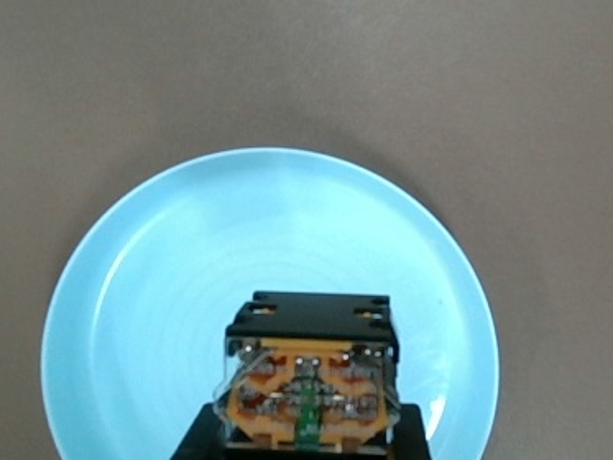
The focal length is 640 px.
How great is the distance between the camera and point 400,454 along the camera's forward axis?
0.440 ft

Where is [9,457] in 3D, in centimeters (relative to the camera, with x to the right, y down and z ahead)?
(-13.2, 10.1, 29.3)

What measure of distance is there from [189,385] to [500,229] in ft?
0.490

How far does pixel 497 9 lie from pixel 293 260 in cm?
13.5

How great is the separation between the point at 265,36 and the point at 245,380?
0.170 m

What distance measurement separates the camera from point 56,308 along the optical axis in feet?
0.870

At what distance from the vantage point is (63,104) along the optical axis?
0.895 ft

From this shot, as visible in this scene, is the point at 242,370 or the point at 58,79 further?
the point at 58,79

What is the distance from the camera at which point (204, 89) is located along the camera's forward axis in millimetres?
269

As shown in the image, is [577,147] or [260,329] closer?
[260,329]

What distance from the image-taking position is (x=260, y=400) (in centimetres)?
13.5

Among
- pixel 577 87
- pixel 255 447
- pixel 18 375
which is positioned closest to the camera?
pixel 255 447

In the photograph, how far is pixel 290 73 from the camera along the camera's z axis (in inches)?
10.46

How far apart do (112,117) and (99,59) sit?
0.95 inches

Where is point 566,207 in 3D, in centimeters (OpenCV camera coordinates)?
(11.1, -1.0, 26.6)

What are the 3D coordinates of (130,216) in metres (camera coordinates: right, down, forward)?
(-0.071, -0.006, 0.264)

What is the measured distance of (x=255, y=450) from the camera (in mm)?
129

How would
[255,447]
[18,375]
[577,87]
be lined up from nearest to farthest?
1. [255,447]
2. [577,87]
3. [18,375]

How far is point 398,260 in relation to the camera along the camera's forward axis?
0.265 metres

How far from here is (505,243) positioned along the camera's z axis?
0.269m

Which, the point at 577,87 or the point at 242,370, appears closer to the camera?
the point at 242,370

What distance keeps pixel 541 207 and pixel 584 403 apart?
90 millimetres

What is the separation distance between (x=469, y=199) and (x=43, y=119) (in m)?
0.183
